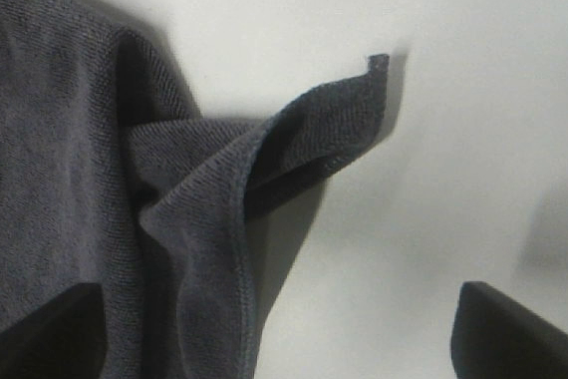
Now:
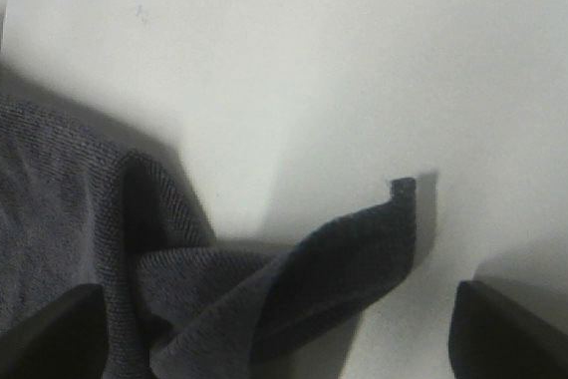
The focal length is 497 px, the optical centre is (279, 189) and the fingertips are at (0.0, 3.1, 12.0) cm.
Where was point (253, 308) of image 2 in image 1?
[249, 156]
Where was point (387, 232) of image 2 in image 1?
[362, 100]
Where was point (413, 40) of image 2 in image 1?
out of view
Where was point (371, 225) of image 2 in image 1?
[349, 93]
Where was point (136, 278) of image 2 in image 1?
[127, 147]
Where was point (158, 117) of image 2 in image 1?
out of view
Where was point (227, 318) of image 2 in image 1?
[224, 166]
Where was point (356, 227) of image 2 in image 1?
[337, 93]
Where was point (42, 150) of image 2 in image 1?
[31, 23]
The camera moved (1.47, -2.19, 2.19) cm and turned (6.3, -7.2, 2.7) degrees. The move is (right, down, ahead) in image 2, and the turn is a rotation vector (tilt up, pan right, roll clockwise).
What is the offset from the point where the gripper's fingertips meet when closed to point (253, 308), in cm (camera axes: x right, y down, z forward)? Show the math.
Match in image 1: (249, 156)
Lens distortion: small
With the camera's turn undone = (249, 156) rotated by (-6.3, 7.2, -2.7) degrees = (311, 211)
Shift in y = 211 - 308 = -97 px
Pixels from centre = 211 - 189 = 22 px
Depth = (focal length · move down - pixels from centre · move ahead) / shift = (497 · (-2.19) - 22 · 2.19) / (-97) = (-1088.43 - 48.18) / (-97) = -1136.61 / (-97) = 11.7 cm
Right of the camera = (x - centre x) · depth / focal length = (253 - 279) · 11.7 / 497 = -0.6 cm
Down from the camera = (y - centre y) · depth / focal length = (308 - 189) · 11.7 / 497 = 2.8 cm
From the fingertips = (right, down, depth) - fingertips = (-0.6, 2.8, 11.7) - (0.0, 3.1, 12.0) = (-0.6, -0.3, -0.3) cm
Between the fingers? yes
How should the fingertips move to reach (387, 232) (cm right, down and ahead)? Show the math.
Match in image 1: (362, 100)
Lens distortion: small
With the camera's turn undone = (362, 100) rotated by (-6.3, 7.2, -2.7) degrees = (423, 149)
Shift in y = 149 - 232 = -83 px
Pixels from centre = 149 - 189 = -40 px
Depth = (focal length · move down - pixels from centre · move ahead) / shift = (497 · (-2.19) - (-40) · 2.19) / (-83) = (-1088.43 - (-87.6)) / (-83) = -1000.83 / (-83) = 12.1 cm
Right of the camera = (x - centre x) · depth / focal length = (387 - 279) · 12.1 / 497 = 2.6 cm
Down from the camera = (y - centre y) · depth / focal length = (232 - 189) · 12.1 / 497 = 1.0 cm
From the fingertips = (right, down, depth) - fingertips = (2.6, 1.0, 12.1) - (0.0, 3.1, 12.0) = (2.6, -2.1, 0.1) cm
Between the fingers? no
